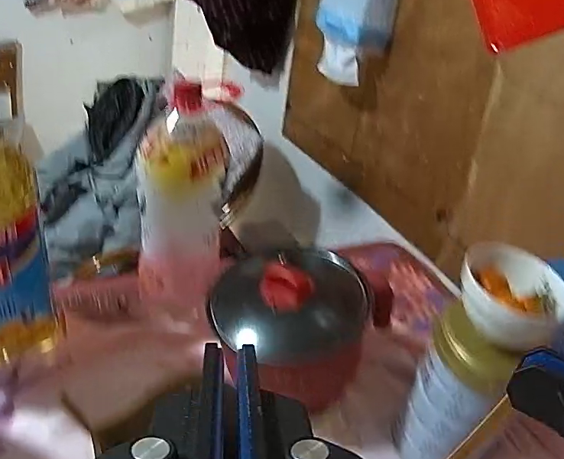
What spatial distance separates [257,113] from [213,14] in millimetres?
391

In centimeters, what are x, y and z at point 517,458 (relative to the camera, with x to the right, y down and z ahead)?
(28.8, 26.6, 46.1)

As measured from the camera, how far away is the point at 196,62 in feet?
6.87

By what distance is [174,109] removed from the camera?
0.47 metres

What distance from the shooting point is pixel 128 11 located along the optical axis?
202.5 centimetres

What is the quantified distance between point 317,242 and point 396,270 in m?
0.47

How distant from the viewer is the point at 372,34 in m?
0.84

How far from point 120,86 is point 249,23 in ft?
1.24

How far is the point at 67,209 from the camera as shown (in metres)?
1.02

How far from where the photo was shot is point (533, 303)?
39.6 centimetres

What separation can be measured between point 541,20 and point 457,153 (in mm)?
281

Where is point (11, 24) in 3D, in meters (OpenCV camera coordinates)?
(-1.277, -1.007, 1.838)

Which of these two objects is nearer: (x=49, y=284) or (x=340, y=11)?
(x=49, y=284)

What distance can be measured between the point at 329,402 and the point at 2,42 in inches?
88.37

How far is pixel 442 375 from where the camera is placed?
16.60 inches

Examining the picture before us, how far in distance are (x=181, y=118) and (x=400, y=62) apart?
0.56m

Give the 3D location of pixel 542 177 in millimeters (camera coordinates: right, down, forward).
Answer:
(390, -77, 622)

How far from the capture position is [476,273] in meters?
0.43

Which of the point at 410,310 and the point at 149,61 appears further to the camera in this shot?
the point at 149,61

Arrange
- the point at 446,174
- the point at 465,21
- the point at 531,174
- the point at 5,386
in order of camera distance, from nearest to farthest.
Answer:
the point at 5,386 < the point at 531,174 < the point at 465,21 < the point at 446,174

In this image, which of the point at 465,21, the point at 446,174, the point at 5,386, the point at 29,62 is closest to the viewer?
the point at 5,386

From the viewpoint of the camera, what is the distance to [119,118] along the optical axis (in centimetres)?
115.6

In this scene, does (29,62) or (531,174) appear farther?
(29,62)
